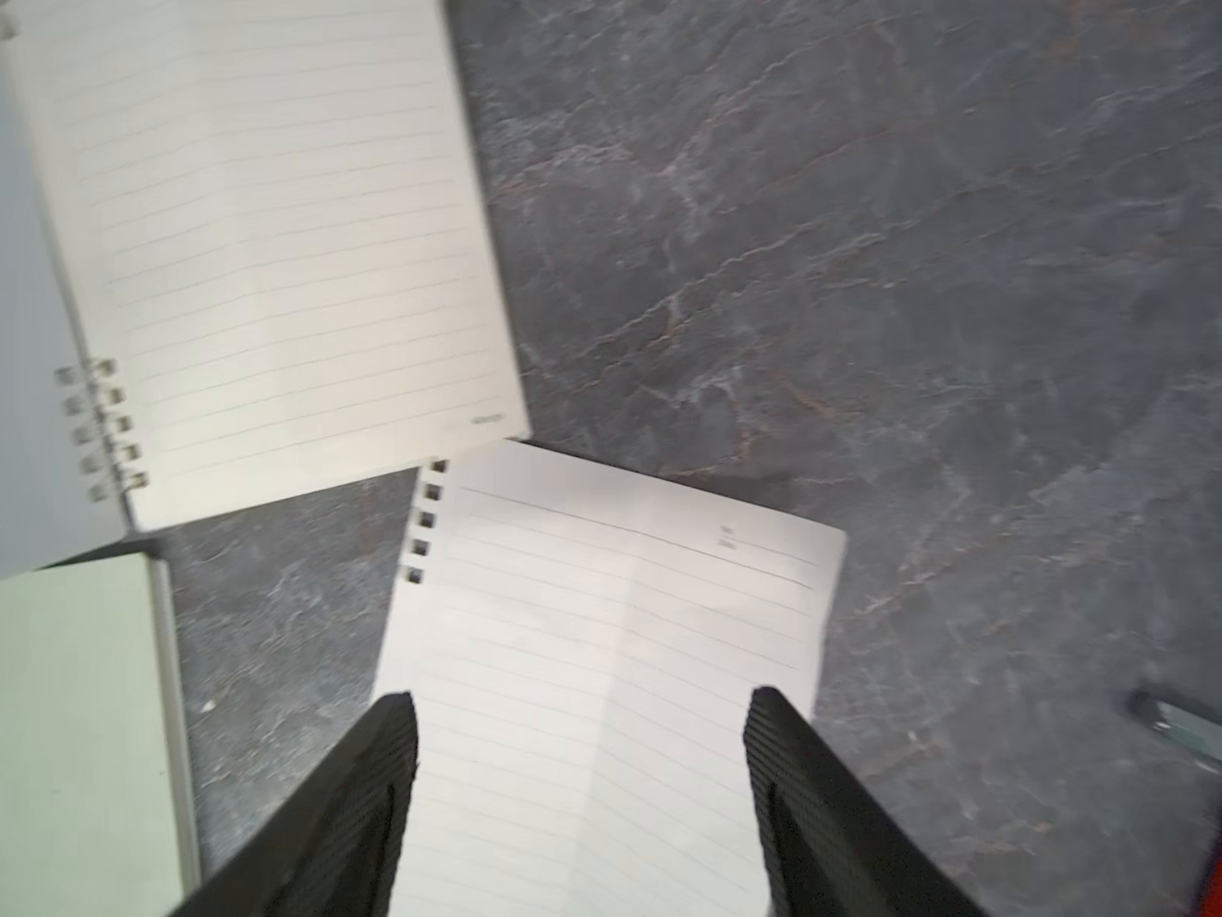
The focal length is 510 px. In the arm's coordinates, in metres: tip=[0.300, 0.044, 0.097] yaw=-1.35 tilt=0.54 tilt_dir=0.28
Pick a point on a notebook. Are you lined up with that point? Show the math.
Notebook: at (603, 600)
Spot straight below the gripper: (591, 617)
Offset right in the image ≈ 0.004 m
Offset up in the image ≈ 0.005 m
Image right, in the arm's axes = (cos(yaw), sin(yaw)) = (cos(-1.35), sin(-1.35)) = (0.219, -0.976)
Image up, in the arm's axes = (-sin(yaw), cos(yaw)) = (0.976, 0.219)
Move = offset right × image right + offset up × image up = 0.004 × (0.219, -0.976) + 0.005 × (0.976, 0.219) = (0.006, -0.003) m
Target = tip + move = (0.300, 0.044) + (0.006, -0.003) = (0.306, 0.041) m
Distance to move = √(0.006² + (-0.003)²) = 0.007 m
Lined up (within 0.02 m)? 0.007 < 0.02, so yes
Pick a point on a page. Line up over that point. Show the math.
Page: at (252, 135)
Spot straight below the gripper: (591, 617)
Offset right in the image ≈ -0.130 m
Offset up in the image ≈ 0.168 m
Image right, in the arm's axes = (cos(yaw), sin(yaw)) = (cos(-1.35), sin(-1.35)) = (0.219, -0.976)
Image up, in the arm's axes = (-sin(yaw), cos(yaw)) = (0.976, 0.219)
Move = offset right × image right + offset up × image up = -0.130 × (0.219, -0.976) + 0.168 × (0.976, 0.219) = (0.135, 0.164) m
Target = tip + move = (0.300, 0.044) + (0.135, 0.164) = (0.435, 0.208) m
Distance to move = √(0.135² + 0.164²) = 0.212 m
Lined up already (within 0.02 m)? 0.212 ≥ 0.02, so no
